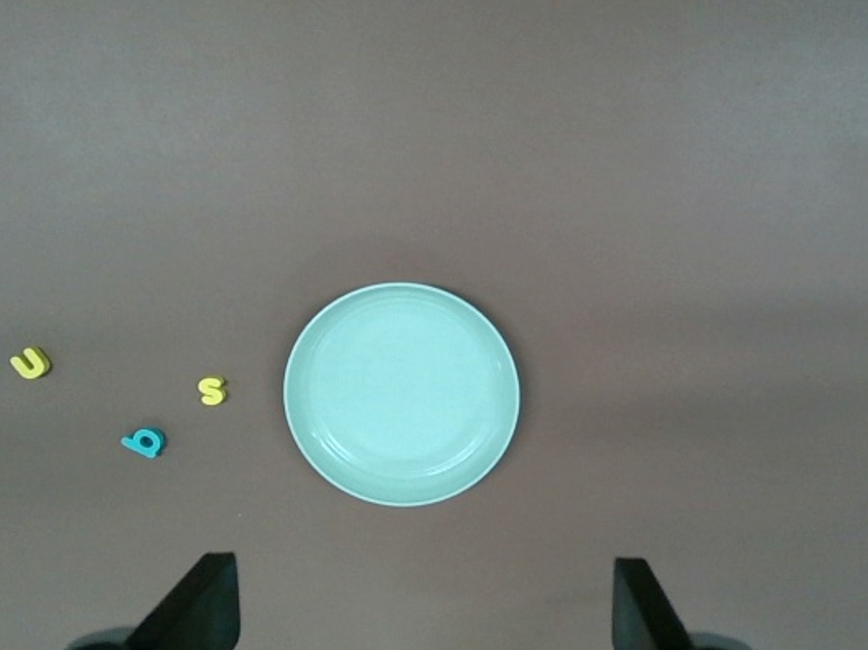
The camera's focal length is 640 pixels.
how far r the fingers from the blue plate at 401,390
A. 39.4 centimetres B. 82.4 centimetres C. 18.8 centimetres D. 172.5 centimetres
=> A
